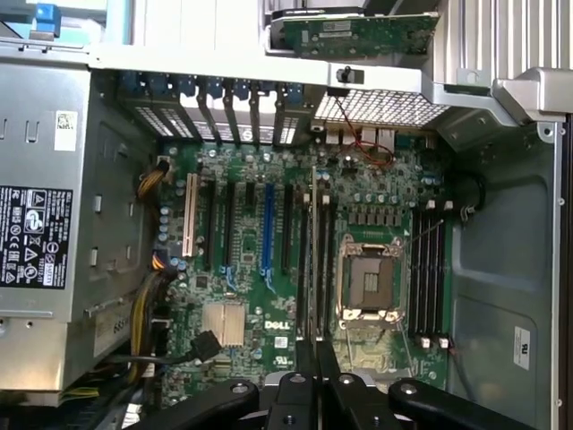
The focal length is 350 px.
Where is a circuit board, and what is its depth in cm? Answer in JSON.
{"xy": [327, 38], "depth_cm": 35.5}
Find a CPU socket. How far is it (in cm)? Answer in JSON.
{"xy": [371, 273], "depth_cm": 38.6}
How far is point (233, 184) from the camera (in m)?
0.373
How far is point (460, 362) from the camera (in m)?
0.366
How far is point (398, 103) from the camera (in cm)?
30.0
